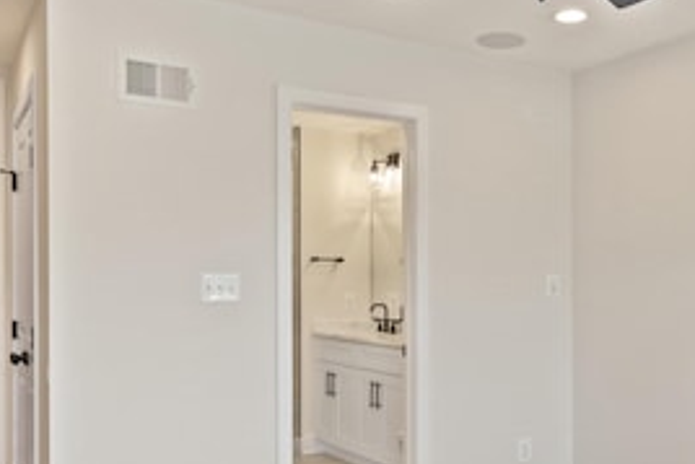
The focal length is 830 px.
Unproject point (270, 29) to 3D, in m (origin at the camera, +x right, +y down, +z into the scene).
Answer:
(-0.31, -0.89, 3.90)

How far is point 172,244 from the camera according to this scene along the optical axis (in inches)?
144

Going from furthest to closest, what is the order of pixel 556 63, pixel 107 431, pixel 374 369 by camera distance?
pixel 374 369
pixel 556 63
pixel 107 431

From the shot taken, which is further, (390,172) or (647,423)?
(390,172)

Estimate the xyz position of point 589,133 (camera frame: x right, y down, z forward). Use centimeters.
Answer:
(135, -55, 448)

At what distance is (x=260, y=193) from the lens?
12.5 ft

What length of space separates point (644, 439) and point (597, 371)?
48 cm

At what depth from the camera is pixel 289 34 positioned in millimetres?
3939

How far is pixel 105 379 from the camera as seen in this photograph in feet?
11.5

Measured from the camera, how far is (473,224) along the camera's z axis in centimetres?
430

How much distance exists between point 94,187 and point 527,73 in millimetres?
2298

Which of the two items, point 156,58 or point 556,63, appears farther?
point 556,63

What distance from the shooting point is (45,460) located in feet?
11.4

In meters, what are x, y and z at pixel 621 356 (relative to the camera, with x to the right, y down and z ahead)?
(1.45, 0.66, 4.19)

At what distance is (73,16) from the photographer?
140 inches

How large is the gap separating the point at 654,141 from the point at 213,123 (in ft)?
6.95

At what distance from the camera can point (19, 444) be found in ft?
15.0

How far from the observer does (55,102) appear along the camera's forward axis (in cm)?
350

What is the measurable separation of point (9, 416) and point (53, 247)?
184 cm

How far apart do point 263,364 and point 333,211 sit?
287 centimetres

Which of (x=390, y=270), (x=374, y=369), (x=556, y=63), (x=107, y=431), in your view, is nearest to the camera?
(x=107, y=431)

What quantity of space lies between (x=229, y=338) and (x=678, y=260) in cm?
215

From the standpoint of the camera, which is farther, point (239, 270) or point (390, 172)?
point (390, 172)
